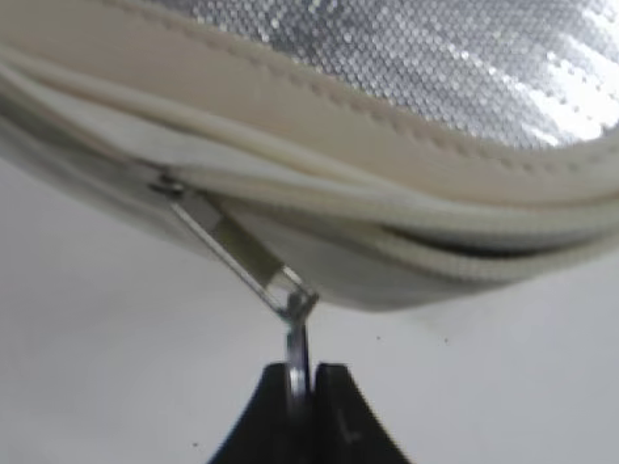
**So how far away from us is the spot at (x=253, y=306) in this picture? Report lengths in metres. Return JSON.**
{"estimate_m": 0.236}

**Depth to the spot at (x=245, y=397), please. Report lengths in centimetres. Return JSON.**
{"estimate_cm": 23.2}

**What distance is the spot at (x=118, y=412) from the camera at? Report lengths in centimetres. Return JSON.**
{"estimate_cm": 22.7}

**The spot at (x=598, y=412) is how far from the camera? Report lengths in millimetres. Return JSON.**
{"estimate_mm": 244}

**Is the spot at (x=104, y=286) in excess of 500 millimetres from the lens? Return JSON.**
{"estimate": false}

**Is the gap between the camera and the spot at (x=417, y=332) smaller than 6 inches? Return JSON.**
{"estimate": false}

